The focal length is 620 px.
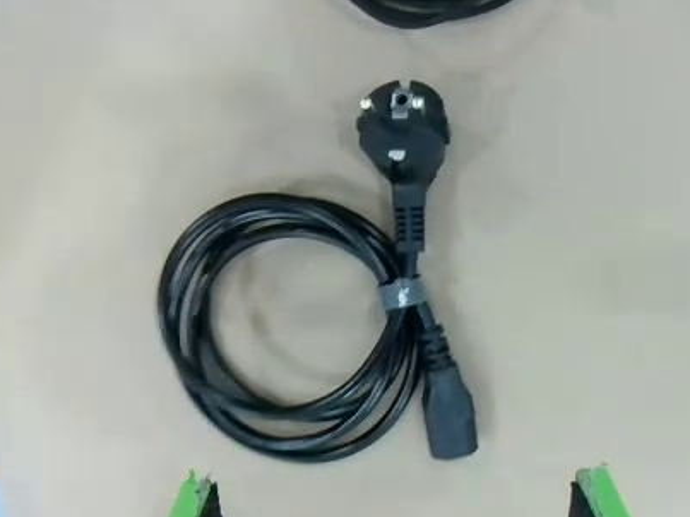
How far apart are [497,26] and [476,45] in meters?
0.01

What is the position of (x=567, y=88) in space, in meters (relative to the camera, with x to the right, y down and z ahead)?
(0.095, -0.076, 0.251)

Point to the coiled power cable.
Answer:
(403,303)

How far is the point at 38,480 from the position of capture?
349mm

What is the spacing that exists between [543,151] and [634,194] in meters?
0.04

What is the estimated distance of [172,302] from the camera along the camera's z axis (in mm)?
285

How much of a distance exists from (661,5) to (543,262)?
130mm

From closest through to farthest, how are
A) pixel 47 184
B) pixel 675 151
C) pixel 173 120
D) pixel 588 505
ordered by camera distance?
pixel 588 505 → pixel 675 151 → pixel 173 120 → pixel 47 184

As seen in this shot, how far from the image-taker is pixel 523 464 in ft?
0.90

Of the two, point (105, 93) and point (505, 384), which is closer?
point (505, 384)

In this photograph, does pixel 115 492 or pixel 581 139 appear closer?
pixel 581 139

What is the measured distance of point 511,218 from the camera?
0.26m

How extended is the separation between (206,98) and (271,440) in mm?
169

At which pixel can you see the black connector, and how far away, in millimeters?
(451, 423), 262 millimeters

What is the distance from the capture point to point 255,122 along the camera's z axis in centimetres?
28.6

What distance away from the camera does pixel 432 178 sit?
250mm

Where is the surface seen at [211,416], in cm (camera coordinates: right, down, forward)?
(-6.8, 7.8, 30.0)

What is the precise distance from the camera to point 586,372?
26.3cm

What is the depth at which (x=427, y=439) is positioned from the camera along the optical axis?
28.4cm
